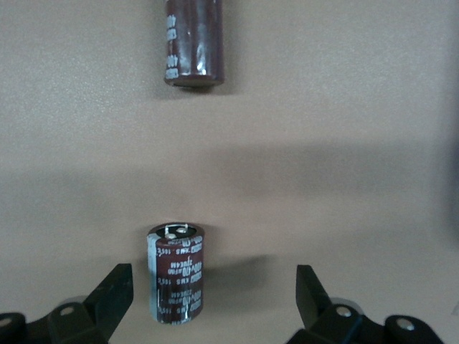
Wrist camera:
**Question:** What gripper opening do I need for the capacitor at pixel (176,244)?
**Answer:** roughly 0.026 metres

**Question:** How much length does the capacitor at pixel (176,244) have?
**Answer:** around 0.052 metres

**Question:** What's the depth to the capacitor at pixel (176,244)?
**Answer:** The capacitor at pixel (176,244) sits about 0.135 metres away.

